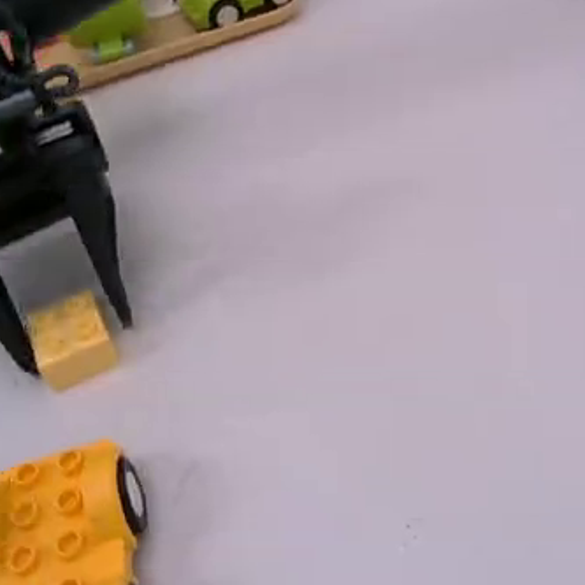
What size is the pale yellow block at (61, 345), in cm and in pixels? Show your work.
Actual size ≈ 3.2 cm
Edge pixels: (35, 356), (104, 328)
Apparent size = √((104 - 35)² + (356 - 328)²) = 74 px
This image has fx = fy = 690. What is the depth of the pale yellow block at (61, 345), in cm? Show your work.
Distance = focal length × actual size / apparent size = 690 × 3.2 / 74 = 29.8 cm
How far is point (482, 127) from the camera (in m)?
0.411
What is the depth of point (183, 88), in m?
0.498
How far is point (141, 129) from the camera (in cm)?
46.5
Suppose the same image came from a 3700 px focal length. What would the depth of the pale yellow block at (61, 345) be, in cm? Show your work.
Distance = focal length × actual size / apparent size = 3700 × 3.2 / 74 = 160.0 cm
